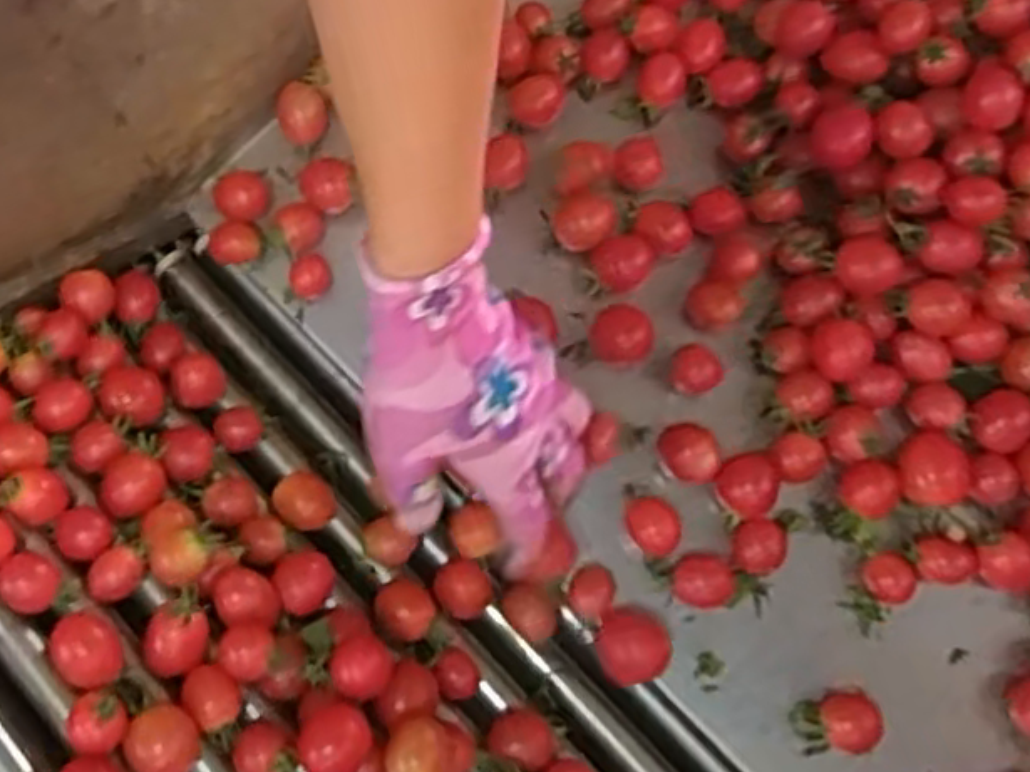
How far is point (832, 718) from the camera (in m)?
0.487
